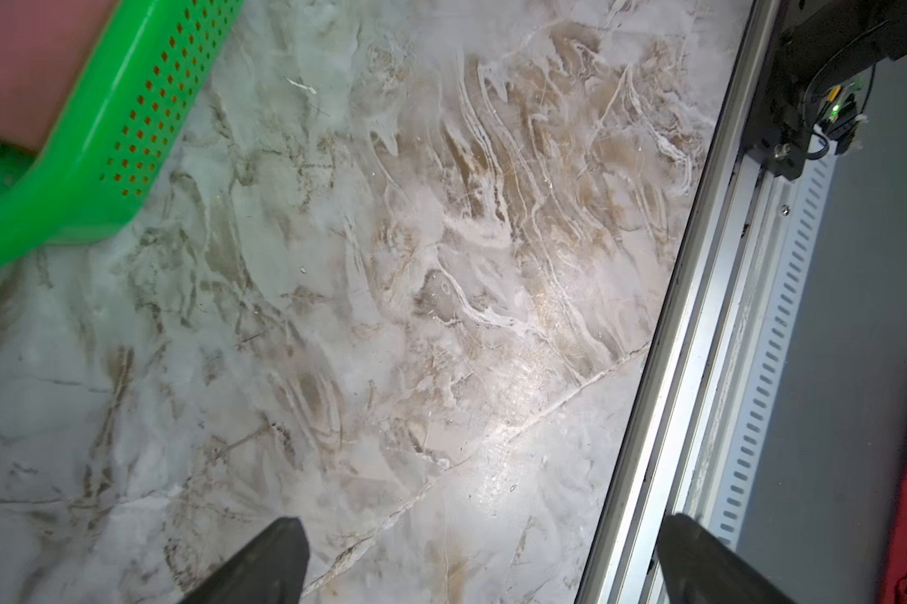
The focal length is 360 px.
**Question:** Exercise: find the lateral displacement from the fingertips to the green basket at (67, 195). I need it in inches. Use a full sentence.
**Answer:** I need to move sideways to line up with the green basket at (67, 195), and the move is 7.2in left.

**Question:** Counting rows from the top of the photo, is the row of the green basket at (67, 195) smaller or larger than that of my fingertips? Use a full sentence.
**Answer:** The row number is smaller for the green basket at (67, 195).

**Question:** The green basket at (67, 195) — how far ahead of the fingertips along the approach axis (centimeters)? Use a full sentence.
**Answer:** Looking down the gripper's axis, the fingertips are behind the green basket at (67, 195) by 10.3cm.

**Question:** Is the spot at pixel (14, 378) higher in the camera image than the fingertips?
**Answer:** Yes.

